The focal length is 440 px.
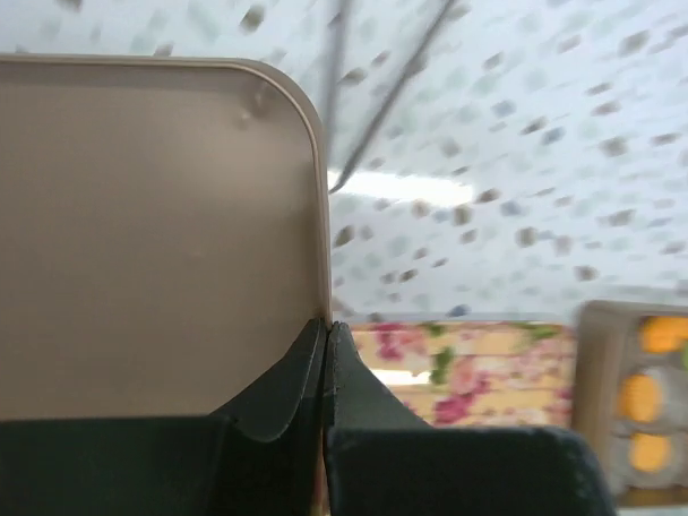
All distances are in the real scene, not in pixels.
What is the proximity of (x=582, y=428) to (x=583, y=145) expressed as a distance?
10.73 inches

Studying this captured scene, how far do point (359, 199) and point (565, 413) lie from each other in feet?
0.969

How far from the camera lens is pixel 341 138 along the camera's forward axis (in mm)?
371

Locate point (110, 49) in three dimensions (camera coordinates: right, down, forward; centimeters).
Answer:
(-17.6, -15.7, 33.1)

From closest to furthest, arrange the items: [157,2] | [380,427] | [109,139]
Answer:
[380,427] < [109,139] < [157,2]

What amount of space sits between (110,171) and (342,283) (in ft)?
0.860

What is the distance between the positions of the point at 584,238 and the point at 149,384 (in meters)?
0.417

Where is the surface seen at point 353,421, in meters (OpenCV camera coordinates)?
(0.002, 0.027, 0.072)

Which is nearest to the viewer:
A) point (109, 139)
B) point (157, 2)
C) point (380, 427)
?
point (380, 427)

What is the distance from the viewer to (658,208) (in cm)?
44.4

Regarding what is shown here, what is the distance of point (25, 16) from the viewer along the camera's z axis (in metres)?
0.318

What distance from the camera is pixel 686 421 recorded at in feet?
1.480

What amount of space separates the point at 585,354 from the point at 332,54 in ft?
1.184

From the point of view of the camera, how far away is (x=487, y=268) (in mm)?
409

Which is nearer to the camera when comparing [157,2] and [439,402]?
[157,2]

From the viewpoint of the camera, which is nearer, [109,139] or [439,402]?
[109,139]

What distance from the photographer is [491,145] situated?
40.0 centimetres

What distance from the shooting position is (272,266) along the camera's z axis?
0.138m

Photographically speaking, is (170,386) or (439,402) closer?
(170,386)

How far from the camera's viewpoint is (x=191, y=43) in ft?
1.120

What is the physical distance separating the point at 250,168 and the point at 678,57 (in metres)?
0.506

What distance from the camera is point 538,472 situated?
1.23 inches

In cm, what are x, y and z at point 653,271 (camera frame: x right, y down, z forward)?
(32.3, 1.4, 44.9)
